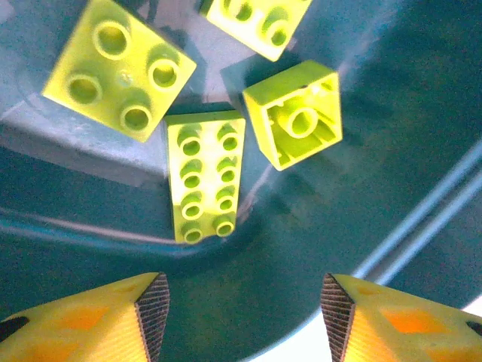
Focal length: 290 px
Let me know whether the oblong brick at (203, 177) exceeds 71 millimetres in width. Format: JSON
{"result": false}
Who's closer to the camera, the upturned brick at (297, 124) or the square brick at (119, 69)? Format: JSON
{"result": "square brick"}
What distance separates the oblong brick at (203, 177) from the camera? In mm, please. No need to be exact. Format: JSON
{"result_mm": 127}
